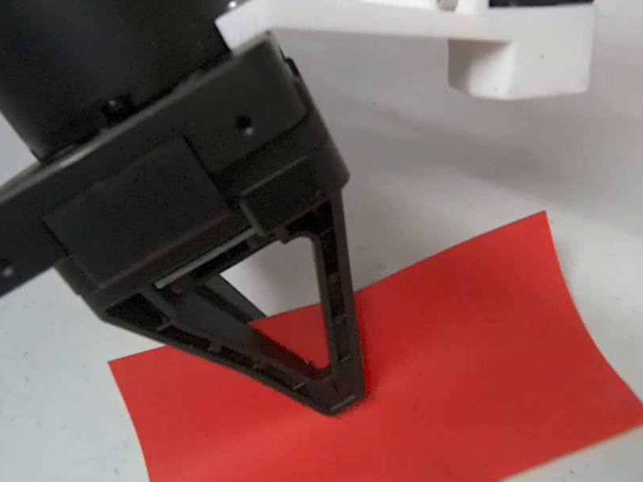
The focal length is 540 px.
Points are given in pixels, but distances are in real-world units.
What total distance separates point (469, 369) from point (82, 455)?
0.13 m

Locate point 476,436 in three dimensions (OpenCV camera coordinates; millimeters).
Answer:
(47, 55, 158)

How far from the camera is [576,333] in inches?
6.77

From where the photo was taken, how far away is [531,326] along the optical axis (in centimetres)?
17.6

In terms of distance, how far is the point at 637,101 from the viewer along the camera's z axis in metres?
0.25

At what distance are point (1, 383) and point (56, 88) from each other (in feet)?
0.52

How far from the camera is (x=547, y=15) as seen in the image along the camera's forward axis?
117 mm

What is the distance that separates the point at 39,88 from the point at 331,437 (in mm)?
119

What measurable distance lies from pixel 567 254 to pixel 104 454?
17.6 centimetres

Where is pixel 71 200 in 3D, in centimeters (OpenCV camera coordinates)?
(-4.1, -0.6, 9.5)

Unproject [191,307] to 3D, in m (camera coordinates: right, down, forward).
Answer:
(-0.031, 0.015, 0.135)

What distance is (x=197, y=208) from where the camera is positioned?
3.82 inches

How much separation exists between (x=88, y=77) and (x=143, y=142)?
18mm

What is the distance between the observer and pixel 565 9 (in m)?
0.12

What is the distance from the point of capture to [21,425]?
20.4 cm

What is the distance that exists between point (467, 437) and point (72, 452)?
0.13 meters

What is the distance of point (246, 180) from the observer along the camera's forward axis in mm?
99

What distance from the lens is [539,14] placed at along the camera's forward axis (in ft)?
0.38
